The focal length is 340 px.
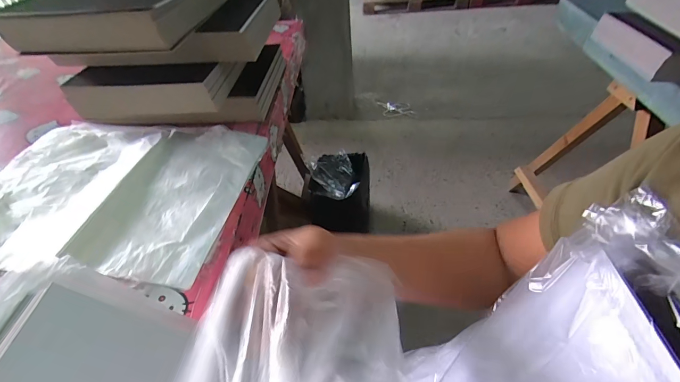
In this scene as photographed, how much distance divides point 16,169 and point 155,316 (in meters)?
0.512

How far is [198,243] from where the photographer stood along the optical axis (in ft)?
1.484

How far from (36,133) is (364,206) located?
0.979m

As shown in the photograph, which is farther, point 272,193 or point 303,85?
point 303,85

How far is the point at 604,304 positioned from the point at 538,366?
0.209 feet

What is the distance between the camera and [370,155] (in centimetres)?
196.5

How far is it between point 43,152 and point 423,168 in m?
1.551

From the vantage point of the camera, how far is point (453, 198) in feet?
5.400

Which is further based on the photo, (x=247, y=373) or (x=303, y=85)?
(x=303, y=85)

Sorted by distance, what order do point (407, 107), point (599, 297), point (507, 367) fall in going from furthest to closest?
1. point (407, 107)
2. point (507, 367)
3. point (599, 297)

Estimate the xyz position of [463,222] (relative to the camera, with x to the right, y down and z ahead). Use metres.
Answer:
(0.585, 0.148, 1.595)

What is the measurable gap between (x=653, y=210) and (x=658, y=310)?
0.180 ft

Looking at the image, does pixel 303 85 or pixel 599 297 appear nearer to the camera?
pixel 599 297

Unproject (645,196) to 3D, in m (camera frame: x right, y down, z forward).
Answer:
(0.174, 0.003, 0.191)

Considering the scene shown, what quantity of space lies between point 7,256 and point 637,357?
64.5cm

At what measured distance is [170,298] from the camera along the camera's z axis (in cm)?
40.4

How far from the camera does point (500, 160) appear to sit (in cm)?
181.0

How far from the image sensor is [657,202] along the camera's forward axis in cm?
18.6

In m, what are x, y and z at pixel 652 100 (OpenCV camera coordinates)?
(0.675, -0.195, 0.724)

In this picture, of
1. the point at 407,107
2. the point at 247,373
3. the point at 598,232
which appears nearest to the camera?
the point at 247,373

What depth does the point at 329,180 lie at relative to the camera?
1280 millimetres

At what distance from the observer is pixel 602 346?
175 millimetres

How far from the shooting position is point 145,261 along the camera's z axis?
0.432 metres
